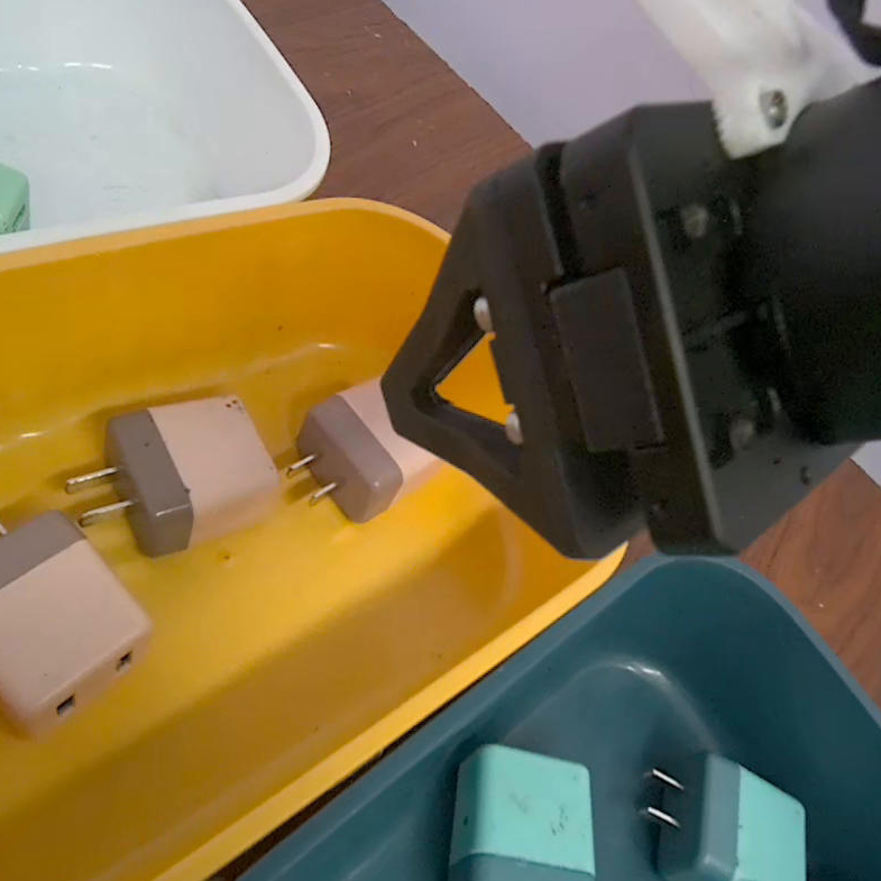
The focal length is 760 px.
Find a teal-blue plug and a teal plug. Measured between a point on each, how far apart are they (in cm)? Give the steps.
Teal-blue plug: pixel (519, 849), depth ≈ 22.3 cm
Teal plug: pixel (735, 825), depth ≈ 25.7 cm
Difference in the image plane ≈ 7.6 cm
Depth difference = 25.7 - 22.3 = 3.4 cm
Distance = sqrt(difference in the image plane^2 + depth difference^2) = sqrt(7.6^2 + 3.4^2) = 8.3 cm
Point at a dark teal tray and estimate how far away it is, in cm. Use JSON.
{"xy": [684, 667], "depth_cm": 29.7}
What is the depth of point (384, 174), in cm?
40.5
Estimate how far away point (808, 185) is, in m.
0.120
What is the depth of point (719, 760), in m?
0.269
